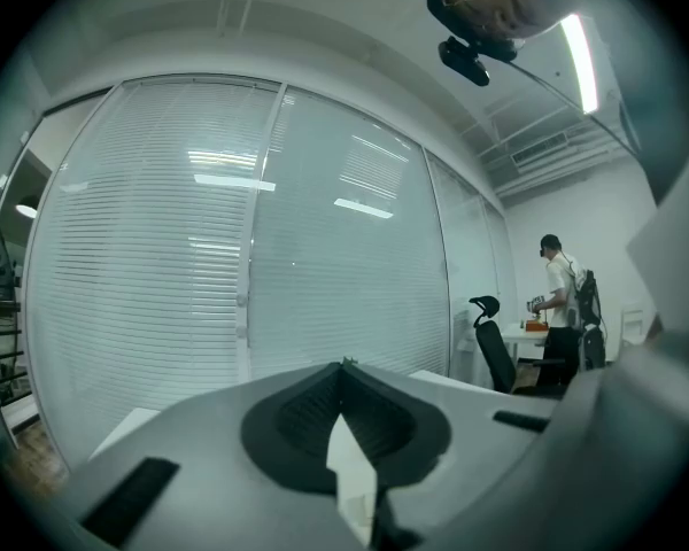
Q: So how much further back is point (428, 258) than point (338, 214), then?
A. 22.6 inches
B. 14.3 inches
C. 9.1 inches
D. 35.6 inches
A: C.
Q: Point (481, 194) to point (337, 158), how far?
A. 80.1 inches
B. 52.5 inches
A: A.
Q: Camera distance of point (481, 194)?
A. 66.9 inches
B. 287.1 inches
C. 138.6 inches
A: A.
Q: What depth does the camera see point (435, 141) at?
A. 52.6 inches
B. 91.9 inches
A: A.
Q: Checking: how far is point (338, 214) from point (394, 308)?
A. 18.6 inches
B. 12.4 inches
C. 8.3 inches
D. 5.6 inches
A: A.
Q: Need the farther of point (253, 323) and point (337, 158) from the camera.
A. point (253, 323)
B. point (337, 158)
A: B.
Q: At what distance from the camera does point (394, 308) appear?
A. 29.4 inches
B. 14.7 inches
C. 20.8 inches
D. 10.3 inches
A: A.
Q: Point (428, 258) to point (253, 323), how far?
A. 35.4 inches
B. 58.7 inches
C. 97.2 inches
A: A.
